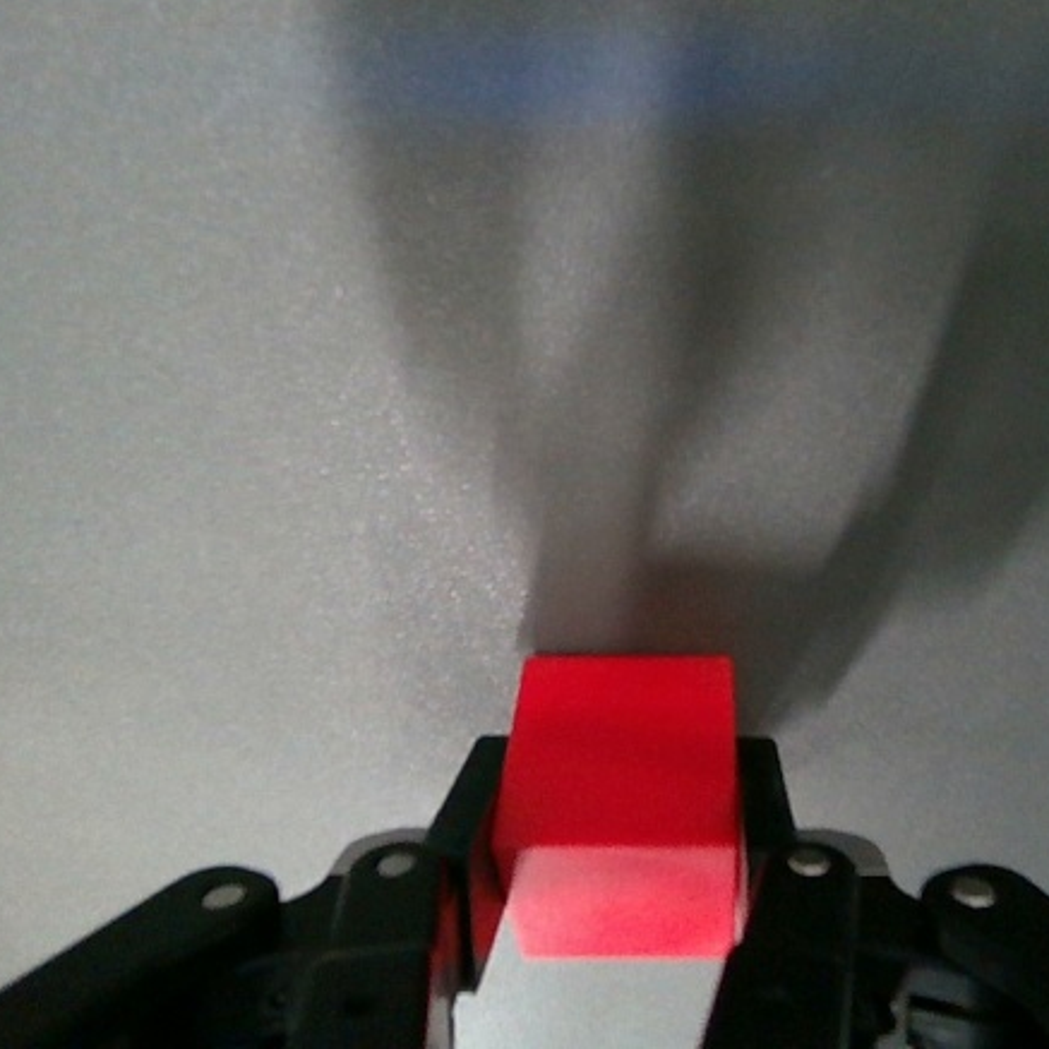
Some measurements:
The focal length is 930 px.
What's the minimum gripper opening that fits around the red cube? About 36 mm.
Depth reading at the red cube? About 134 mm.
